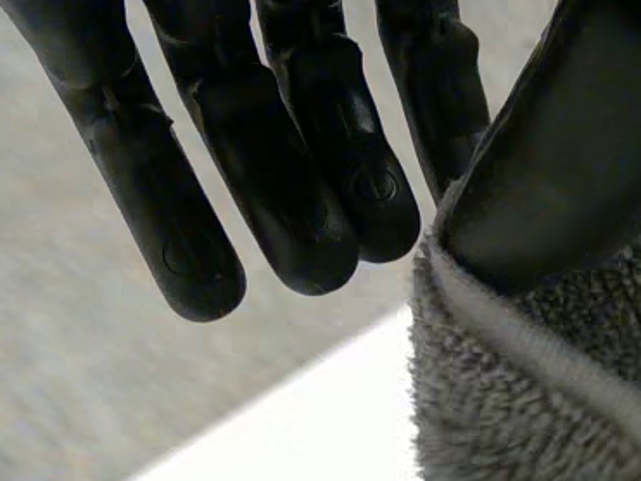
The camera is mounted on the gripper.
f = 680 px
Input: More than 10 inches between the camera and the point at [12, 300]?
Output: Yes
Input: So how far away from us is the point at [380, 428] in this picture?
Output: 48.5 centimeters
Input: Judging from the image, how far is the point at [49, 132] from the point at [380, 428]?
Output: 37.5 centimeters
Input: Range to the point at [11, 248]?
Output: 62.3 centimeters
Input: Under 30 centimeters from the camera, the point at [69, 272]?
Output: No
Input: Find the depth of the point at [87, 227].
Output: 62.5 centimeters
